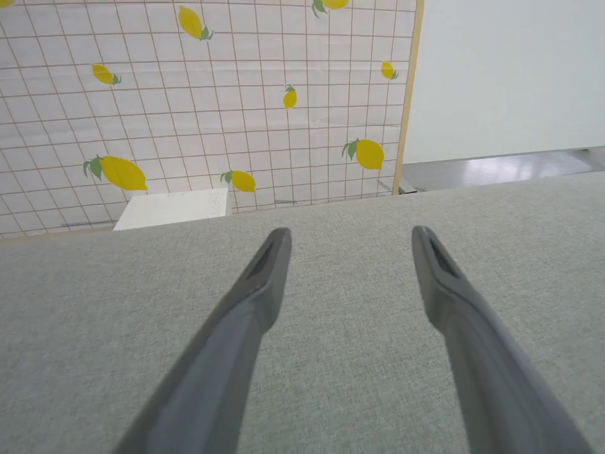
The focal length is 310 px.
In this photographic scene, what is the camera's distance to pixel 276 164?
787mm

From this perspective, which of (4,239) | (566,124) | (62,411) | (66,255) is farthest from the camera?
(566,124)

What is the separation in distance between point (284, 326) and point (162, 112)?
0.648 m

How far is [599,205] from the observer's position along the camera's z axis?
0.277m

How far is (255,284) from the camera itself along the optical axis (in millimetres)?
86

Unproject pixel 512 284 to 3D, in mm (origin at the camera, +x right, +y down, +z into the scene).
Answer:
(142, 39, 194)

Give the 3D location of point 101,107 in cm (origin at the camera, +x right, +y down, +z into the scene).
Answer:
(-40.7, -24.4, 65.6)

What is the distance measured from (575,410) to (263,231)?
23.1 cm

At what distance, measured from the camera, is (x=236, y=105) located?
692 mm

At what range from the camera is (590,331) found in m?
0.158

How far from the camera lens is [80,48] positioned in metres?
0.592

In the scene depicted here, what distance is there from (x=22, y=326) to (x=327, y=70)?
669 mm

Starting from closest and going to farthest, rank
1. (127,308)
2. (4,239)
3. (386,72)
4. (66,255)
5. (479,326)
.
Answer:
1. (479,326)
2. (127,308)
3. (66,255)
4. (386,72)
5. (4,239)

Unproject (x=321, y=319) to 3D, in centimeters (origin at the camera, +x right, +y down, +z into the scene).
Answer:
(1.1, 5.5, 18.4)

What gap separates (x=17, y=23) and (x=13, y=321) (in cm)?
63.5

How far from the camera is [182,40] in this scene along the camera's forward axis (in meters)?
0.608

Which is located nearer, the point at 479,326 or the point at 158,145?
the point at 479,326

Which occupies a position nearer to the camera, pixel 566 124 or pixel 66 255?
pixel 66 255

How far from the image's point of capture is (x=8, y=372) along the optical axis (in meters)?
0.171

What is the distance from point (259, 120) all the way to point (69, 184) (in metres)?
0.449

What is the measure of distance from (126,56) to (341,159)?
0.505m

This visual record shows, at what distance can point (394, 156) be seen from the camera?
2.717 feet

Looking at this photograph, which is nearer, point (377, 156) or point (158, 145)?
point (158, 145)
